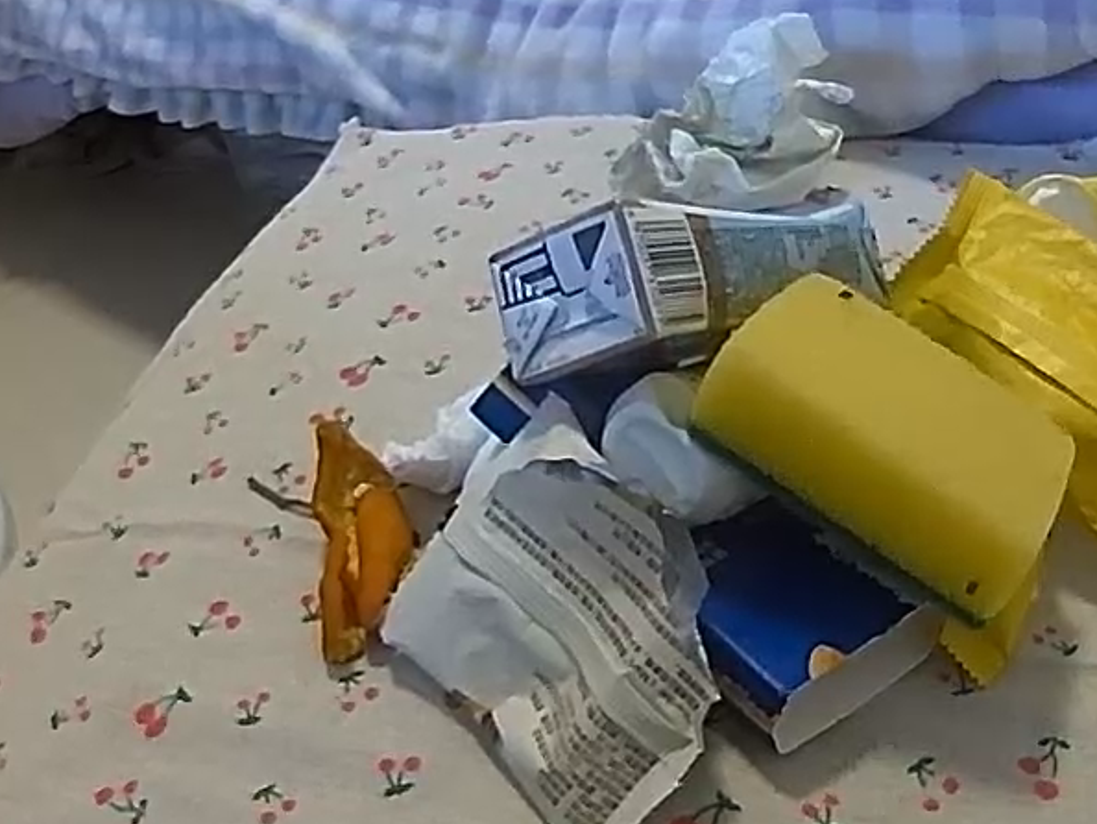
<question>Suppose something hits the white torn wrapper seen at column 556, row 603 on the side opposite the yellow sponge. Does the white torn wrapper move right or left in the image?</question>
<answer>right</answer>
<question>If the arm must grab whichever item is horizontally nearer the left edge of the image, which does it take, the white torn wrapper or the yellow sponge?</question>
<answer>the white torn wrapper</answer>
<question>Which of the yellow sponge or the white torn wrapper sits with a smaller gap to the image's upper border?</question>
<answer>the yellow sponge</answer>
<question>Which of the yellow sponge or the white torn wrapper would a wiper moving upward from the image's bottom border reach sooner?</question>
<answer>the white torn wrapper</answer>
